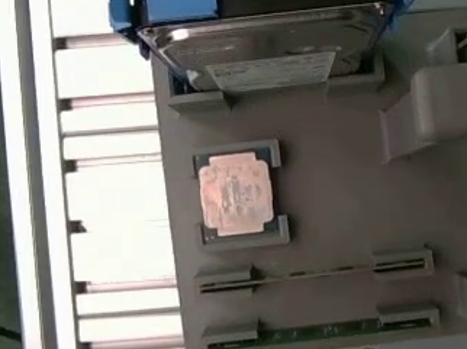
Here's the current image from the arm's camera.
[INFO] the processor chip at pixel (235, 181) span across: 4.4 cm
